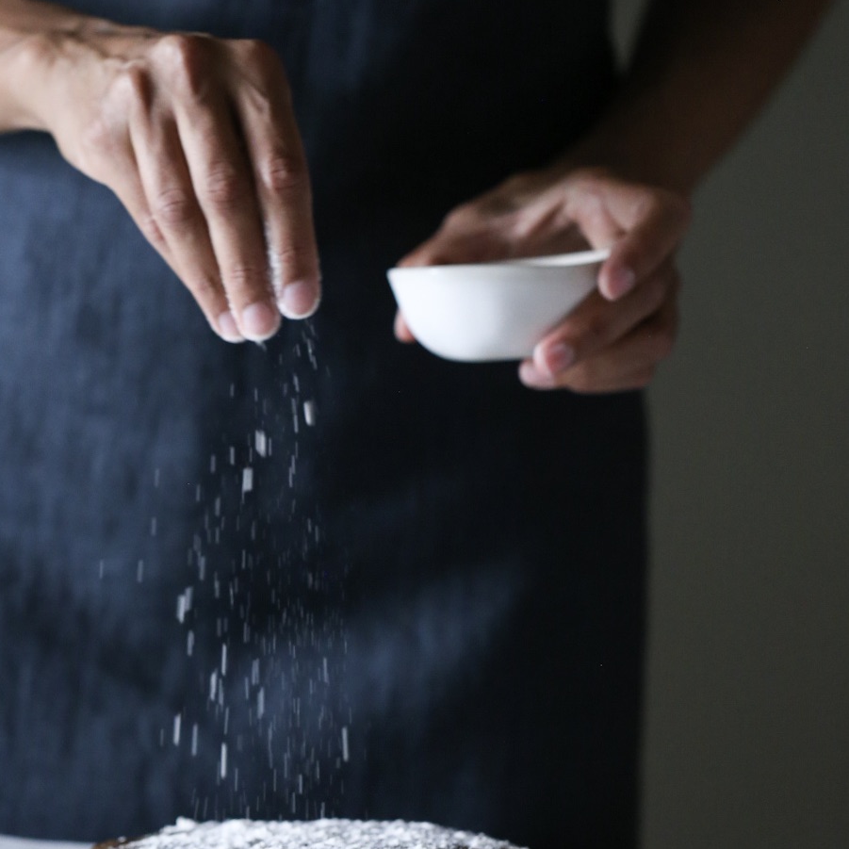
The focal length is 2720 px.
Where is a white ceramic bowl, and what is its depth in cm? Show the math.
Pixel: (493, 302)
Edge pixels: (404, 318), (595, 285)
Apparent span = sqrt((595 - 404)**2 + (318 - 285)**2) = 194 px
Actual span ~ 8.0 cm
Depth = focal length * actual span / apparent span = 2720 * 8.0 / 194 = 112.2 cm
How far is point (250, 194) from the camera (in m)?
1.03
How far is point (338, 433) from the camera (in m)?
1.31
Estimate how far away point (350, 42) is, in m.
1.31
